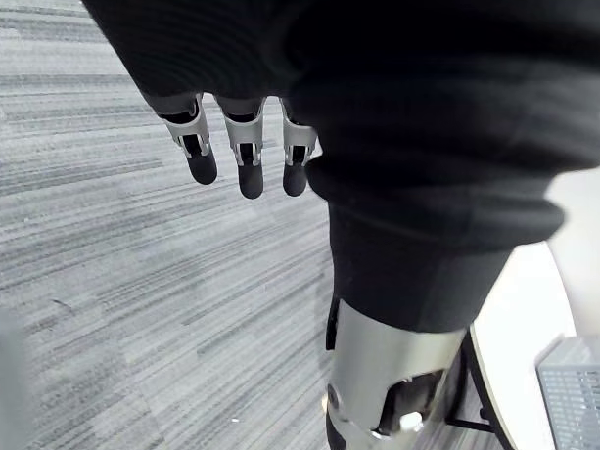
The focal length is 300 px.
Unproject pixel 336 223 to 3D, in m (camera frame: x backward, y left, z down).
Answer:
(-0.064, -0.008, 0.000)

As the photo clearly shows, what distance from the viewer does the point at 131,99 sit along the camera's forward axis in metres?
0.686

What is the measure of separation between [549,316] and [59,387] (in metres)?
1.212

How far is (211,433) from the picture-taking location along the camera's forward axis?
0.600 metres

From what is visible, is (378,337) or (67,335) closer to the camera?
(378,337)

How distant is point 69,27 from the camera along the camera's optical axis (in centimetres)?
64.8

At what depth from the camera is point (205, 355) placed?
2.074 ft

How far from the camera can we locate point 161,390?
569mm

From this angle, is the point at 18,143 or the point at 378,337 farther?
the point at 18,143

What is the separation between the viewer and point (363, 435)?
7.4 cm

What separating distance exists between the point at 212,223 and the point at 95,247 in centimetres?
23.7

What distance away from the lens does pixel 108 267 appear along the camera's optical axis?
0.573 meters

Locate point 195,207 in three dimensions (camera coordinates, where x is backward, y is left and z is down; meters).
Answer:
(-0.705, 0.248, -0.040)

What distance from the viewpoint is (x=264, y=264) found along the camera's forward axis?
2.552 feet

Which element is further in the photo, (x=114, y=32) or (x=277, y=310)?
(x=277, y=310)

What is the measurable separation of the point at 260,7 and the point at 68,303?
2.107 ft

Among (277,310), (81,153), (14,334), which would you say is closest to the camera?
(14,334)

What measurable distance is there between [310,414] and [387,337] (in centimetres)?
82.5

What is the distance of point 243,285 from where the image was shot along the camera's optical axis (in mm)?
726

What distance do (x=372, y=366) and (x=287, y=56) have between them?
0.226 ft

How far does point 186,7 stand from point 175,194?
0.682 meters

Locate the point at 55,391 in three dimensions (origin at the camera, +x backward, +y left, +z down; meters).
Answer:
(-0.485, 0.401, 0.274)

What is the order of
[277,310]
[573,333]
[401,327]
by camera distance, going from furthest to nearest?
[573,333], [277,310], [401,327]
